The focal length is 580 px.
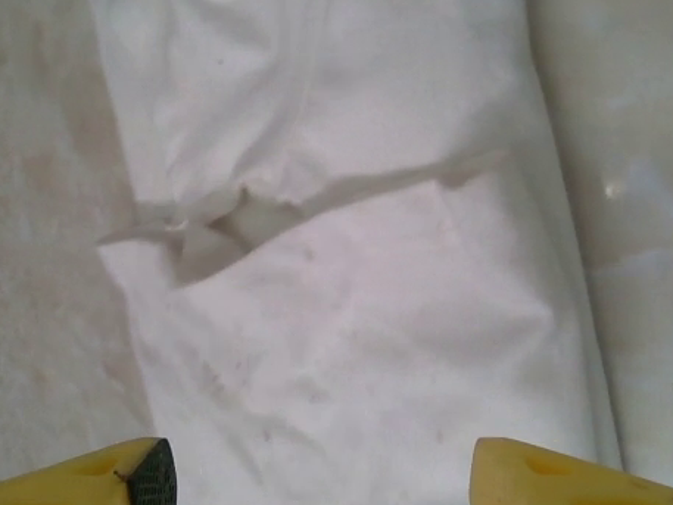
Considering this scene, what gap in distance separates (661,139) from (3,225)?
0.45 m

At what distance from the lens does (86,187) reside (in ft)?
1.13

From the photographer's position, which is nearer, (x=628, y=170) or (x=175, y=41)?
(x=628, y=170)

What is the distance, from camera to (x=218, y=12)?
23.8cm

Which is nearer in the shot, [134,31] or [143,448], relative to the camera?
[143,448]

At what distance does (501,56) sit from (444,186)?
4.0 centimetres

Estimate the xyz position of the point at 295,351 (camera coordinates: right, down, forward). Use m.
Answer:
(-0.016, 0.039, 0.227)

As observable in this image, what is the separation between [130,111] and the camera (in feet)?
0.98

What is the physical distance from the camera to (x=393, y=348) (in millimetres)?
196

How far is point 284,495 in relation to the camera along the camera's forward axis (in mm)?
266

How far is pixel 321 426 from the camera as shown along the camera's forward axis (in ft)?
0.78

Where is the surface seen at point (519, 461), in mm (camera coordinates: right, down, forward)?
(25, 29, 81)

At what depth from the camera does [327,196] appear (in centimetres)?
19.5

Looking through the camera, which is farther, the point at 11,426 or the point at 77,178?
the point at 11,426

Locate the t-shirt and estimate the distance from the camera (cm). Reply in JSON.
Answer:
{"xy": [348, 330], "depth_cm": 20.9}

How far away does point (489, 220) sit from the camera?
15.1 centimetres

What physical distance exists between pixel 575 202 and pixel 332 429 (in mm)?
128
